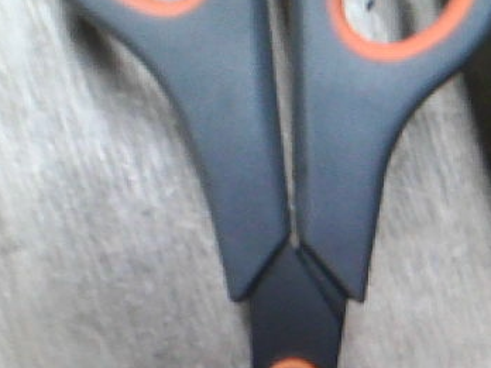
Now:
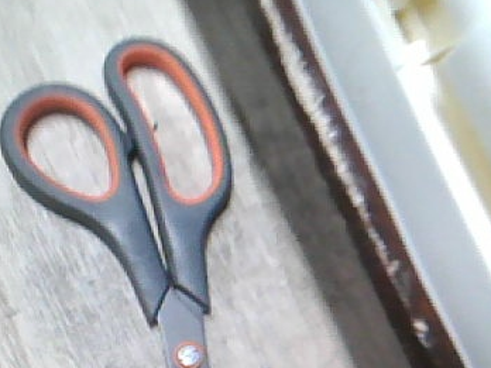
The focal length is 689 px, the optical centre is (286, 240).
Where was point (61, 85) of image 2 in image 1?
out of view
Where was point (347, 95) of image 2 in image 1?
out of view
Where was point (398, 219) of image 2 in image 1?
out of view
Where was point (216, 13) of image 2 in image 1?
out of view
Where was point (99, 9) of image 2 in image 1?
out of view
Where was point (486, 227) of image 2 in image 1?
out of view
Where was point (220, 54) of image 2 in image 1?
out of view
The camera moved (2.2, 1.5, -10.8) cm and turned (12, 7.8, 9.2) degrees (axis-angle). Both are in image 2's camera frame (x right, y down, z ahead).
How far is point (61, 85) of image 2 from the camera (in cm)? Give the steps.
Same point in image 1: out of view, so can't triangulate
Estimated depth ≈ 26.1 cm
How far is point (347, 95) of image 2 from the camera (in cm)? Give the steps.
Same point in image 1: out of view, so can't triangulate
Estimated depth ≈ 19.9 cm
